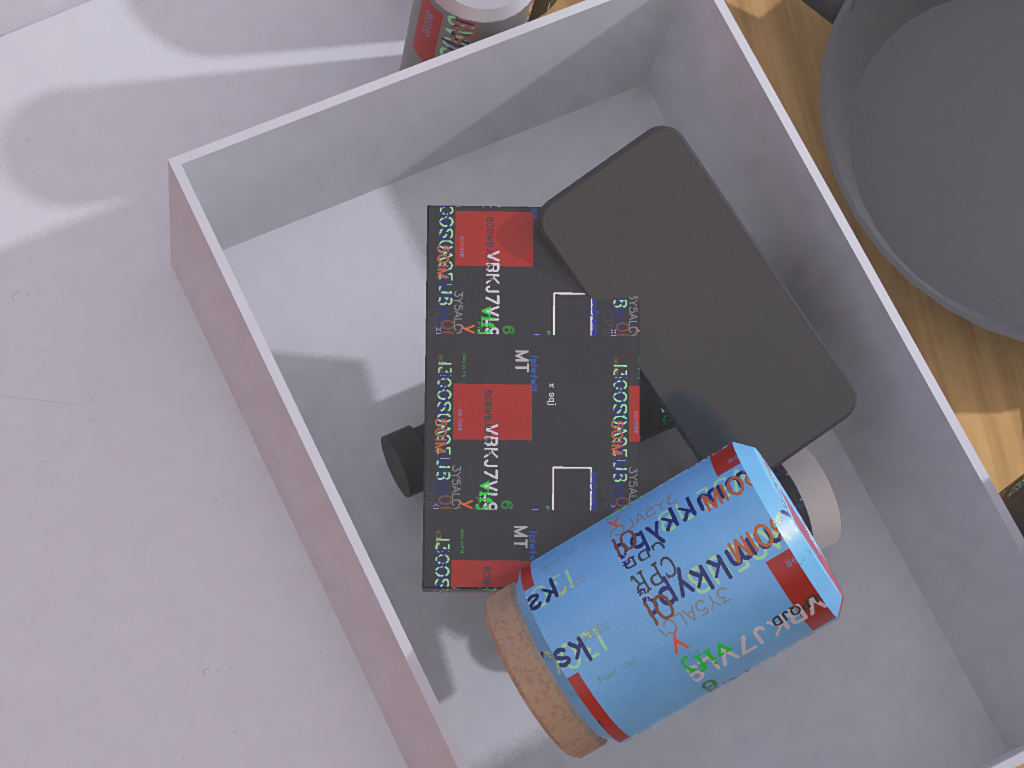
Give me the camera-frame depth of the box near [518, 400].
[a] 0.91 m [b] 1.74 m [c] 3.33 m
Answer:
[a] 0.91 m
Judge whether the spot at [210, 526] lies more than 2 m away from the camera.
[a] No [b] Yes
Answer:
[a] No
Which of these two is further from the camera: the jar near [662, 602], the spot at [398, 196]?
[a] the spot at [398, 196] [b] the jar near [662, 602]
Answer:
[a] the spot at [398, 196]
